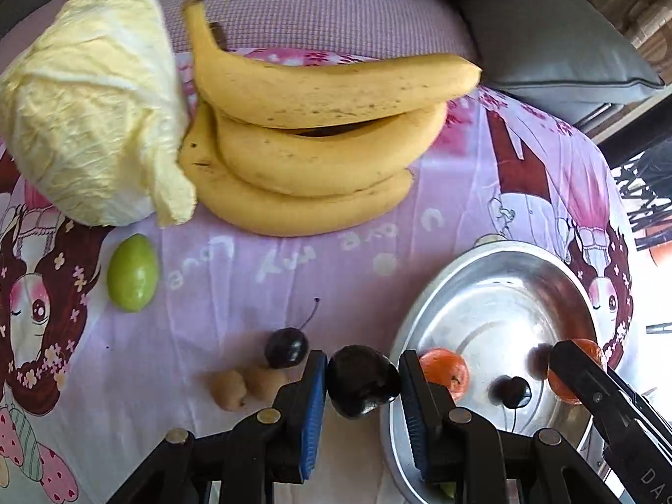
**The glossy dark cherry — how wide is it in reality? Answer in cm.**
2.7 cm

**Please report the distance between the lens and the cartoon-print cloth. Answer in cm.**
20.1 cm

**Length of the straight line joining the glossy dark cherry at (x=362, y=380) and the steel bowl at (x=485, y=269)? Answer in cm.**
15.9 cm

